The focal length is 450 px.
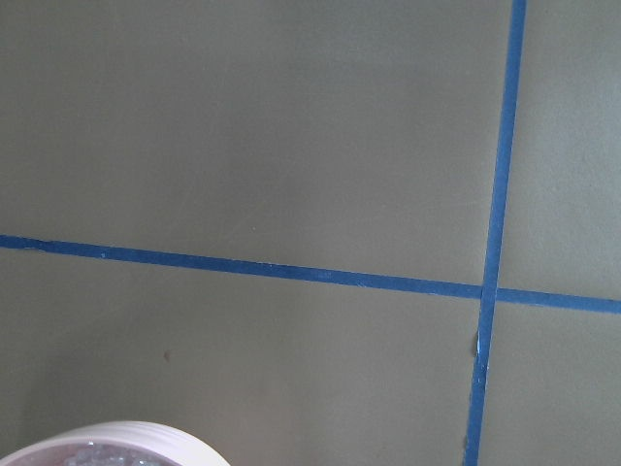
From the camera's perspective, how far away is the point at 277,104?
1.104 feet

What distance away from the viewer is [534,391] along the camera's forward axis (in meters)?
0.329

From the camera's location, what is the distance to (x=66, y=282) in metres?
0.341

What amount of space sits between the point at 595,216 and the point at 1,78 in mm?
460

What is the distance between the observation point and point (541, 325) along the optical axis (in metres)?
0.329

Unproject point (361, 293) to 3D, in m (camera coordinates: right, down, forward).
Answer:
(0.037, 0.046, 0.334)

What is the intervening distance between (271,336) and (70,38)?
0.274m

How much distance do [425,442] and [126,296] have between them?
24.8 cm

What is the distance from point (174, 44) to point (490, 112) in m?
0.242

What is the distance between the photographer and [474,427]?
0.330m

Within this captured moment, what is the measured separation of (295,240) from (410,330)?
0.109 m

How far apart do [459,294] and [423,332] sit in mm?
38

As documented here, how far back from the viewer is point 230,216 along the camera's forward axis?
0.337 m

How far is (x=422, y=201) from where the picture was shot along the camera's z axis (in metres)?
0.332

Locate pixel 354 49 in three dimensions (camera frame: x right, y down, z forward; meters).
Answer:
(0.032, -0.135, 0.335)

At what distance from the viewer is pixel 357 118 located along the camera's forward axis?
33.4 centimetres

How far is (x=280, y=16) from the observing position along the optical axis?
1.105 ft

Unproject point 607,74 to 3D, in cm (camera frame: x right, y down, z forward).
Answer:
(21.8, -11.6, 32.8)
